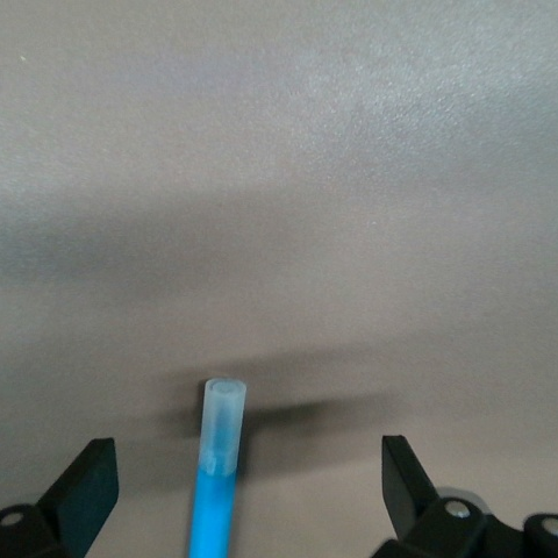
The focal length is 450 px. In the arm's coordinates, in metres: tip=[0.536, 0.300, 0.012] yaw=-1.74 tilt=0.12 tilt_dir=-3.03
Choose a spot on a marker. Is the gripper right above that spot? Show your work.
Marker: pixel (220, 477)
Where the gripper would land: (250, 423)
Gap right in the picture ~ -0.012 m
Gap up in the picture ~ -0.017 m
Picture right, in the arm's axes = (cos(yaw), sin(yaw)) = (cos(-1.74), sin(-1.74)) = (-0.168, -0.986)
Picture up, in the arm's axes = (-sin(yaw), cos(yaw)) = (0.986, -0.168)
Move = gap right * picture right + gap up * picture up = -0.012 * (-0.168, -0.986) + (-0.017) * (0.986, -0.168) = (-0.015, 0.015) m
New position = tip + move = (0.536, 0.300) + (-0.015, 0.015) = (0.521, 0.315) m
Distance to move = sqrt((-0.015)**2 + 0.015**2) = 0.021 m
Lined up (within 0.02 m)? 0.021 >= 0.02, so no
